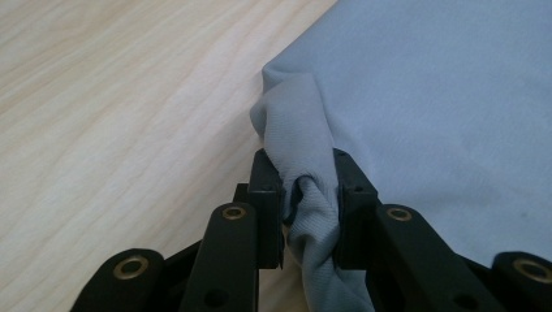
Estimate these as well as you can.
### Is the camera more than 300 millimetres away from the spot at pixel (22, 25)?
No.

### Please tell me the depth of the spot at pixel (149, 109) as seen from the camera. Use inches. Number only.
5.2

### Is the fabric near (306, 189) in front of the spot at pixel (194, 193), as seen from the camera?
Yes.

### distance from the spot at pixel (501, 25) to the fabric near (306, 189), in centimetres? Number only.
17.1

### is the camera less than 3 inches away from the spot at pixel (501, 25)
No.

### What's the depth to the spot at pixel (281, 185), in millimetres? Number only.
84

